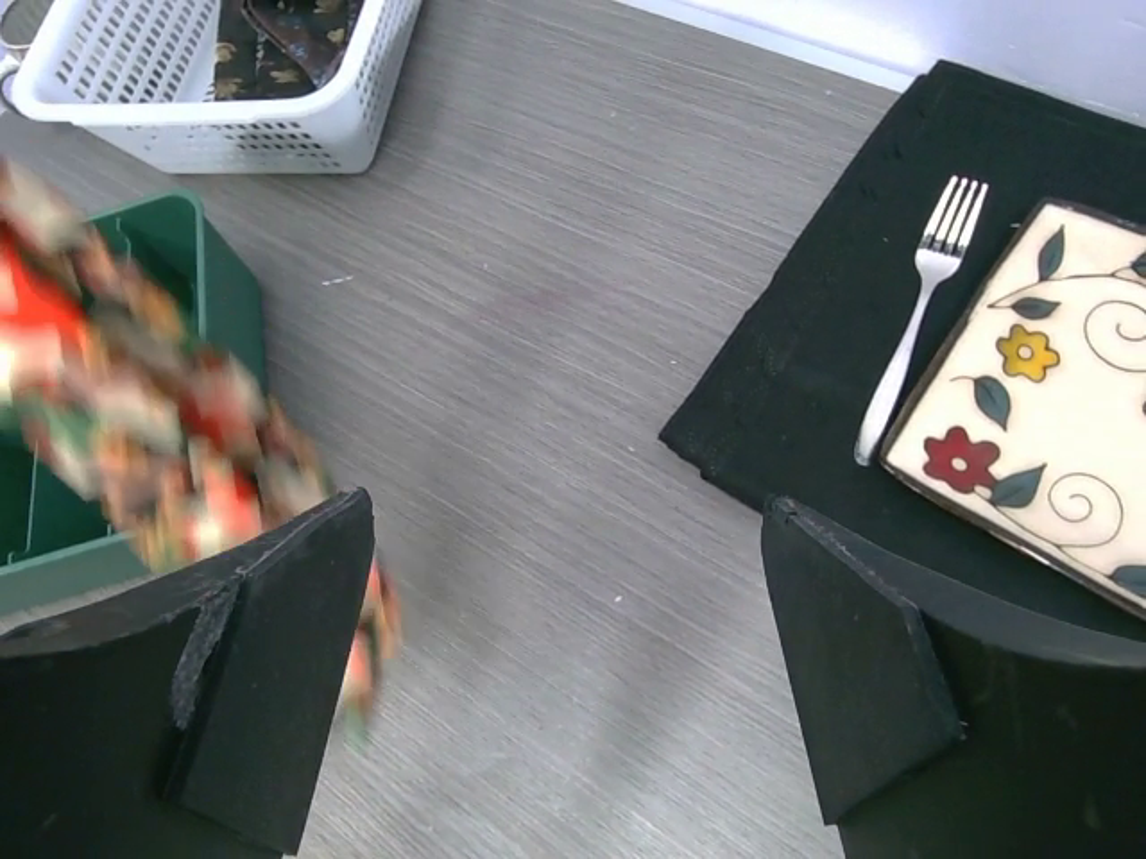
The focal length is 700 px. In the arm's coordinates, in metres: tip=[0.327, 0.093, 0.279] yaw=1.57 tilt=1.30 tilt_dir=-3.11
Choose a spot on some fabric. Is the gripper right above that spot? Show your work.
Fabric: at (770, 419)
Where the gripper would land: (636, 654)
Offset right in the picture ~ 0.084 m
Offset up in the picture ~ 0.130 m
Picture right, in the arm's axes = (cos(yaw), sin(yaw)) = (cos(1.57), sin(1.57)) = (0.001, 1.000)
Picture up, in the arm's axes = (-sin(yaw), cos(yaw)) = (-1.000, 0.001)
Move = offset right * picture right + offset up * picture up = 0.084 * (0.001, 1.000) + 0.130 * (-1.000, 0.001) = (-0.130, 0.084) m
Target = tip + move = (0.327, 0.093) + (-0.130, 0.084) = (0.197, 0.177) m
Length of the move = sqrt((-0.130)**2 + 0.084**2) = 0.155 m
Lined up (within 0.02 m)? 0.155 >= 0.02, so no
